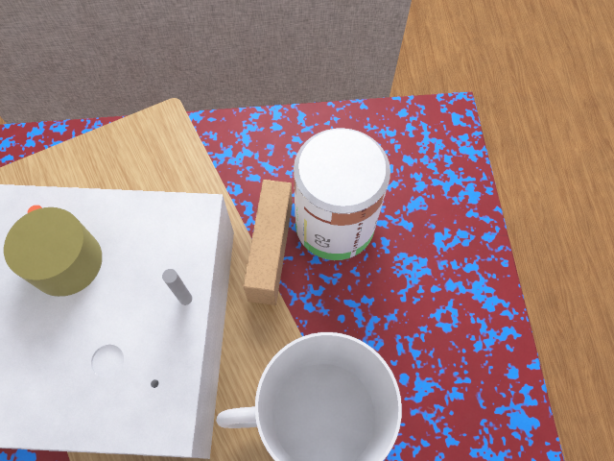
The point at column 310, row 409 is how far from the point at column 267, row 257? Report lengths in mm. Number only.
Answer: 128
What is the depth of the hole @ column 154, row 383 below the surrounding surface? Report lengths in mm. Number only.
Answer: 11
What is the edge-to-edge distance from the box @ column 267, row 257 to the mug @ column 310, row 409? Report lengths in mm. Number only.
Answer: 54
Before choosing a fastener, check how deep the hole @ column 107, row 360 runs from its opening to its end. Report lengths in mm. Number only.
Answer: 3
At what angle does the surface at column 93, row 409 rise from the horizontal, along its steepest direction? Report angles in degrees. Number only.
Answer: 0
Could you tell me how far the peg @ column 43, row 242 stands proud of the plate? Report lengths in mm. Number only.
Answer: 40
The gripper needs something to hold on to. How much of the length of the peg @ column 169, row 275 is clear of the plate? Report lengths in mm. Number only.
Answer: 54
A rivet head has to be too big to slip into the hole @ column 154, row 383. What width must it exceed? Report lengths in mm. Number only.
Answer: 6
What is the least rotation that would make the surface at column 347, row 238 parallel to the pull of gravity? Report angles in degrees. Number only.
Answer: 0
